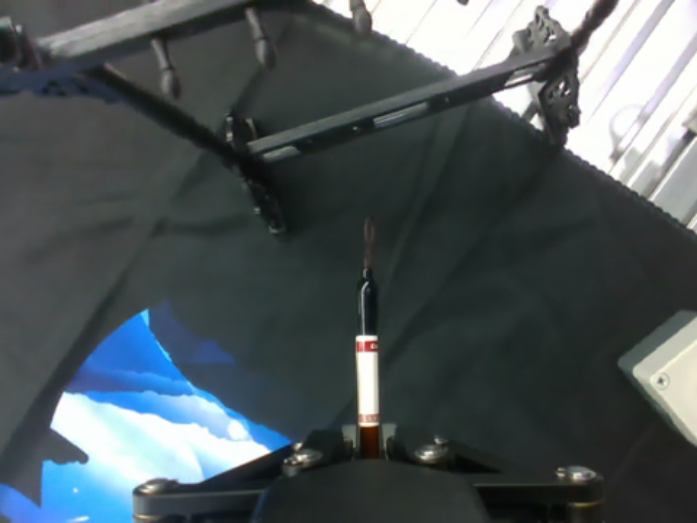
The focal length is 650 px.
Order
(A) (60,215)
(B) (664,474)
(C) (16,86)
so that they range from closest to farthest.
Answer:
1. (C) (16,86)
2. (B) (664,474)
3. (A) (60,215)

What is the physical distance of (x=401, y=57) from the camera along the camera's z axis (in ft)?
1.851

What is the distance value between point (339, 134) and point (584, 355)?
279mm

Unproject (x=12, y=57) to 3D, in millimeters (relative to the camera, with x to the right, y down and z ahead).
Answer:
(-109, -66, 218)

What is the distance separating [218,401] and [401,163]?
0.857 ft

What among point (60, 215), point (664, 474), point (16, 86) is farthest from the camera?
point (60, 215)

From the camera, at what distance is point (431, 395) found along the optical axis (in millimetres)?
562

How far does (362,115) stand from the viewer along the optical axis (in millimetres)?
443

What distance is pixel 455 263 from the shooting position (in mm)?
561

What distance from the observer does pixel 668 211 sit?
0.547m

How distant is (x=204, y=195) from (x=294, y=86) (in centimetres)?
12.4

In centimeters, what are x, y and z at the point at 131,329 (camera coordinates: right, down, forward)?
(-19.0, 5.9, 58.8)

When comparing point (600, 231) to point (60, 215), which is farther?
point (60, 215)

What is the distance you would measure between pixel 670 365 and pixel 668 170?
0.176 m

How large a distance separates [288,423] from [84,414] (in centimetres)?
18.0

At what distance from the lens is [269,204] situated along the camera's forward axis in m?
0.524

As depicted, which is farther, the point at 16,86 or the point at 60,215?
the point at 60,215

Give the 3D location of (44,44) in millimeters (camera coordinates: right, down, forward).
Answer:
(-105, -75, 233)

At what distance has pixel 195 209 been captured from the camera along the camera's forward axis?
583mm

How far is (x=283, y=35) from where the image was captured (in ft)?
1.884

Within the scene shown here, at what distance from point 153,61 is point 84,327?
24.1cm

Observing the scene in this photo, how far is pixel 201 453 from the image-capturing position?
0.582m

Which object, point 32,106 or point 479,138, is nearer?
point 479,138
